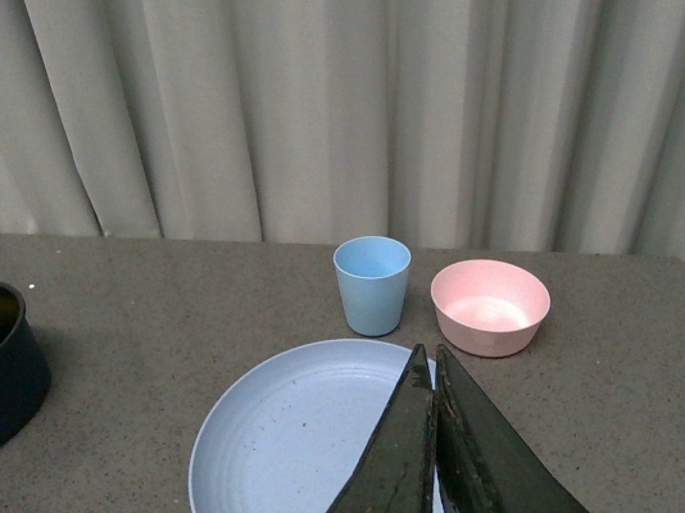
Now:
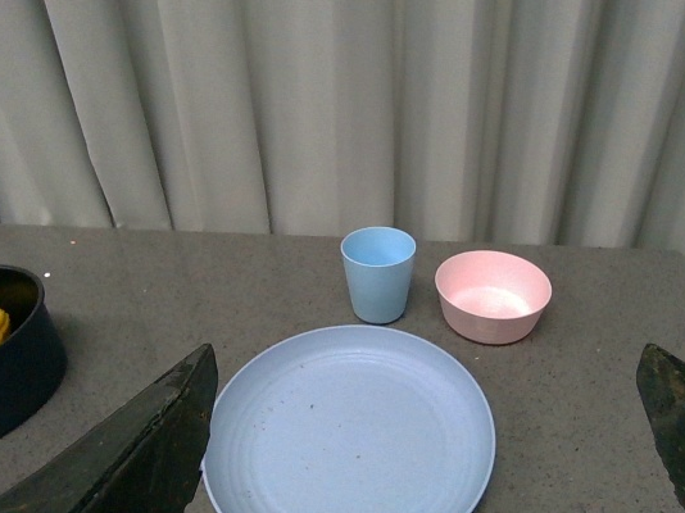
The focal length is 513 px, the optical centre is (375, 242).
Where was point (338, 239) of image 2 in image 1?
[331, 247]
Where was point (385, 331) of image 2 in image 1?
[379, 345]
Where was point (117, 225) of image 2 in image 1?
[105, 233]
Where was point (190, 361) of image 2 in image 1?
on the gripper
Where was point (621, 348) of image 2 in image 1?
[621, 359]
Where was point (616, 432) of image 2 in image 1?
[617, 450]
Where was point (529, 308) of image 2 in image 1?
[527, 320]
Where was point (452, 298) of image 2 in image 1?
[447, 309]
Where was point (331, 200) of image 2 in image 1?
[324, 207]
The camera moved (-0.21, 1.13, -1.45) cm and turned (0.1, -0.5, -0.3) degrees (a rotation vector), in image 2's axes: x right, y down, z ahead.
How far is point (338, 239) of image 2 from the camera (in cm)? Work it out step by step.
Match in image 1: (331, 247)
Lens distortion: small
With the camera's turn undone = (331, 247) rotated by (-0.1, 0.5, 0.3) degrees = (335, 248)
Disparity in y = 248 - 239 = 9 px, too small to triangulate
Depth ≈ 70.7 cm
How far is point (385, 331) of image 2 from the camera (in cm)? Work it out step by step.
Match in image 1: (379, 345)
Lens distortion: small
With the camera's turn undone = (379, 345) rotated by (-0.1, 0.5, 0.3) degrees = (383, 346)
Disparity in y = 346 - 331 = 15 px
Pixels from centre = 346 - 242 = 104 px
Depth = (focal length * move down - pixels from centre * move ahead) / disparity = (513 * 1.13 - 104 * (-1.45)) / 15 = (579.69 - (-150.8)) / 15 = 730.49 / 15 = 48.7 cm
